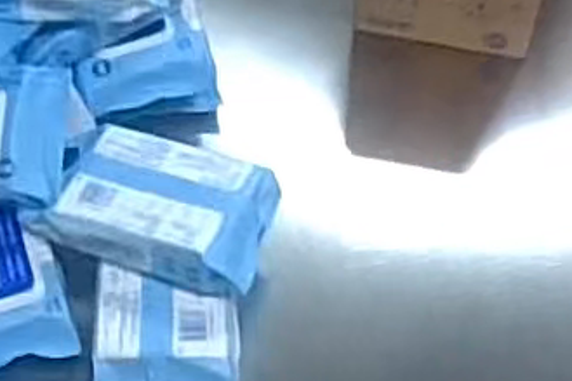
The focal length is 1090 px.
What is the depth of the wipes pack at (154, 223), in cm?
80.0
